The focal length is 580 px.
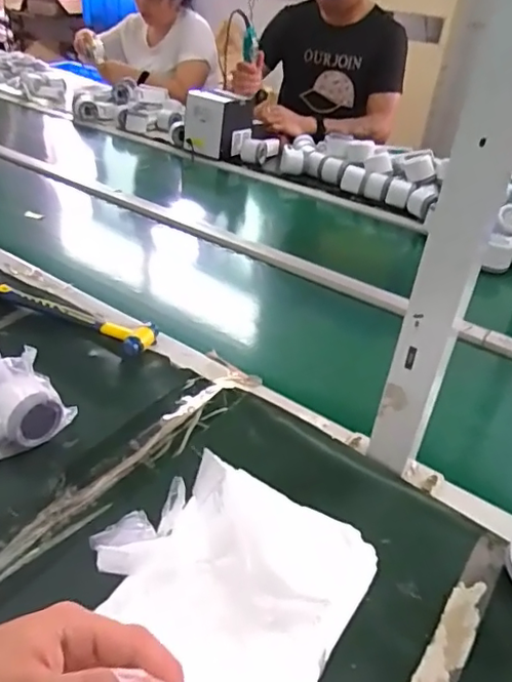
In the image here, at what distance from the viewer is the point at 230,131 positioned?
1409mm

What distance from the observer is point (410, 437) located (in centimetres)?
57.3

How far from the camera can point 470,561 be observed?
20.72 inches

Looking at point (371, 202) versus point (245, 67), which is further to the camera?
point (245, 67)

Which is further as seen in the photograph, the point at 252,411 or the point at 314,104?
the point at 314,104

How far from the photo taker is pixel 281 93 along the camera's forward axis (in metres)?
1.810

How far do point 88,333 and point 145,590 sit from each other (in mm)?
402

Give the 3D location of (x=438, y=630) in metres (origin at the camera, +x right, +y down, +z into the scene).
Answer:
(0.139, 0.224, 0.473)

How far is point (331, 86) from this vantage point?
68.38 inches

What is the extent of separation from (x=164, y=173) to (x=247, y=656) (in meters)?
1.370

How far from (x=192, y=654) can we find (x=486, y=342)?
0.633 metres

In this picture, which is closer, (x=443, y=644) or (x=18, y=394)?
(x=443, y=644)

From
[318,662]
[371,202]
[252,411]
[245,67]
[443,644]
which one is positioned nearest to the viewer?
[318,662]

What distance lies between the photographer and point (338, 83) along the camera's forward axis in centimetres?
172.4

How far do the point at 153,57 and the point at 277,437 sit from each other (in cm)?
178.5

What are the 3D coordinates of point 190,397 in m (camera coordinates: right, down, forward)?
(-0.079, 0.063, 0.669)

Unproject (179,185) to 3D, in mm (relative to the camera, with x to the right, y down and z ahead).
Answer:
(-219, -433, 1566)

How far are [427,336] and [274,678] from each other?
0.290 meters

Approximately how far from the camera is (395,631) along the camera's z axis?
46.9 centimetres

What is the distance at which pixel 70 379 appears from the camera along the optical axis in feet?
2.173

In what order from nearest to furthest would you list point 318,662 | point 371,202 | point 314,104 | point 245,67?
point 318,662
point 371,202
point 245,67
point 314,104

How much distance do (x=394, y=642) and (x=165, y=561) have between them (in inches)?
7.42

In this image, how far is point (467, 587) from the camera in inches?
20.01
